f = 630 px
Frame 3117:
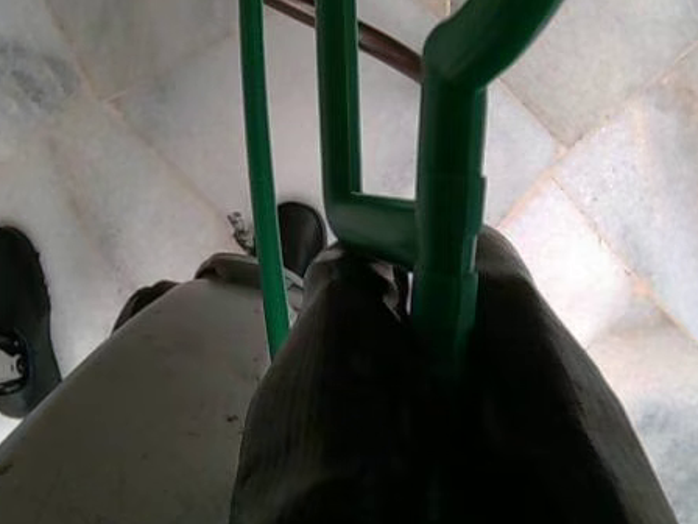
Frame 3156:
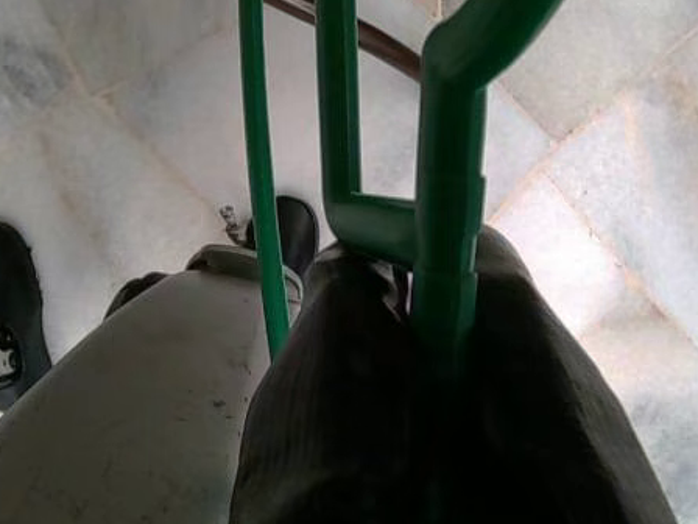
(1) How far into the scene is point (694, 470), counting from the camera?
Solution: 26.0 inches
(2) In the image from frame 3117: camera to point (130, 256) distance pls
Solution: 24.3 inches
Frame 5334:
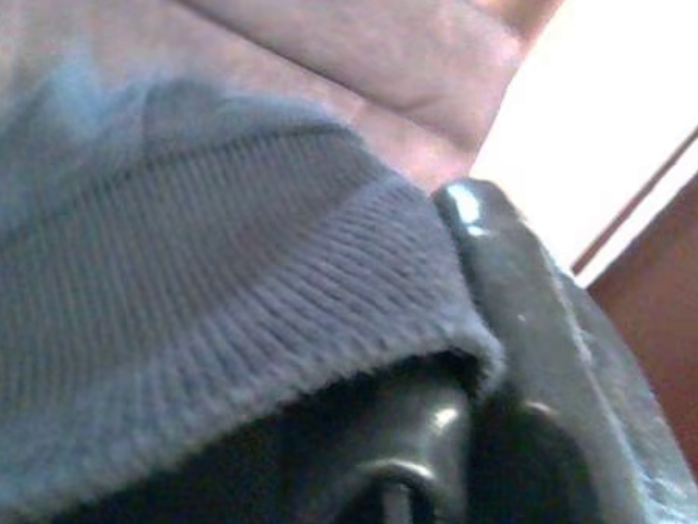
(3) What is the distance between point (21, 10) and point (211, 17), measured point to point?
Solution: 9.4 inches
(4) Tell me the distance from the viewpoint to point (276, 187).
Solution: 3.1 inches
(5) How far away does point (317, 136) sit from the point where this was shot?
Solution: 3.3 inches
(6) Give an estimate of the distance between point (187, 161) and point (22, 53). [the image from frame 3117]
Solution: 7.7 inches
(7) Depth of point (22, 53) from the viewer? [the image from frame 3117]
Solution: 23.6 inches
